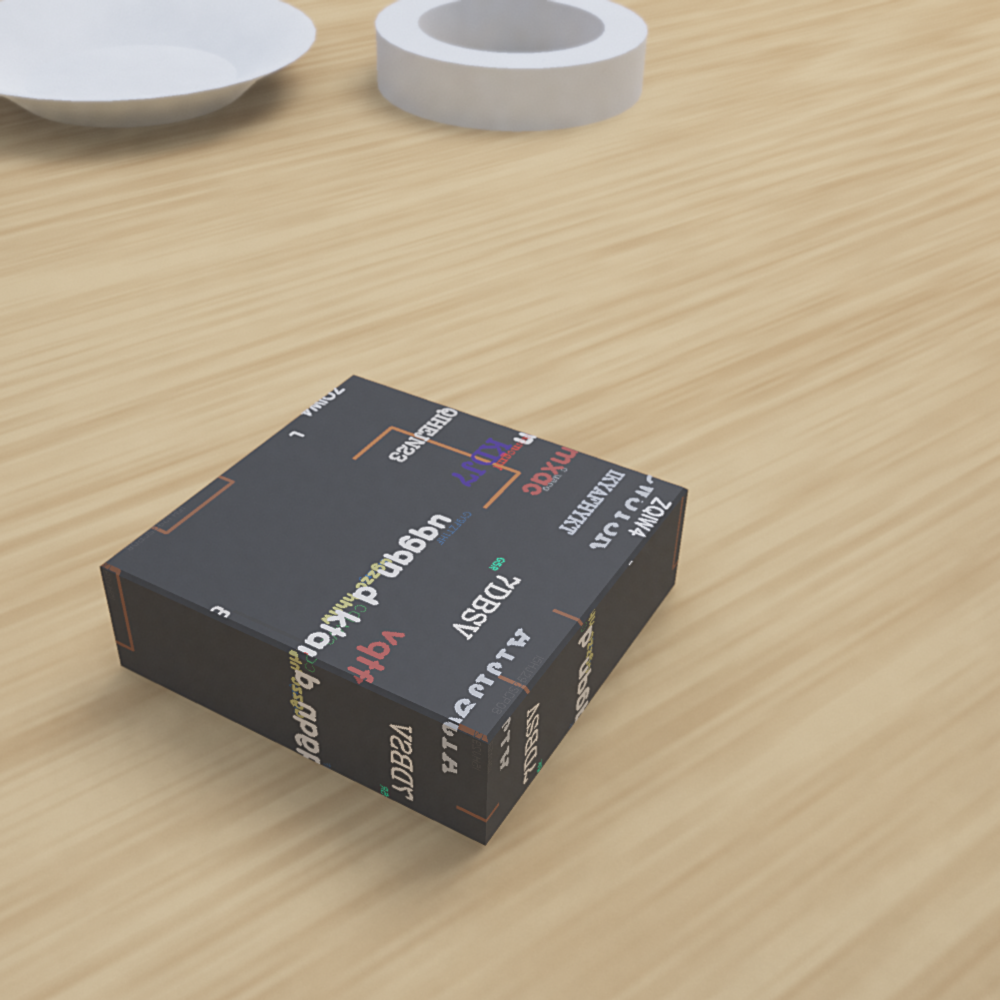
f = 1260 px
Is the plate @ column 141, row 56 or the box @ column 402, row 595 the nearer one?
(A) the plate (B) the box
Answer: (B) the box
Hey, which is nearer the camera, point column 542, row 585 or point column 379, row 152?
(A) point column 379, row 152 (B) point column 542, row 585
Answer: (B) point column 542, row 585
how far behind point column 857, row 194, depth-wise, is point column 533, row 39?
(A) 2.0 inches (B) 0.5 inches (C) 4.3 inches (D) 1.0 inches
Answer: (C) 4.3 inches
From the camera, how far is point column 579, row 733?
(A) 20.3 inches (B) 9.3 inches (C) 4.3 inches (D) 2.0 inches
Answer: (B) 9.3 inches
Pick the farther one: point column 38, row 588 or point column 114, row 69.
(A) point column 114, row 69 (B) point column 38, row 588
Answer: (A) point column 114, row 69
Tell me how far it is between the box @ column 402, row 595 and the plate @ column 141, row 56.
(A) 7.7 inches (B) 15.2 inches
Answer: (B) 15.2 inches
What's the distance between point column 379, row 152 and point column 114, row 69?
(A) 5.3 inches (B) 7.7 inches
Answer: (A) 5.3 inches
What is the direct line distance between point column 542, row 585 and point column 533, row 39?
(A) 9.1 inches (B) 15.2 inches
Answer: (B) 15.2 inches
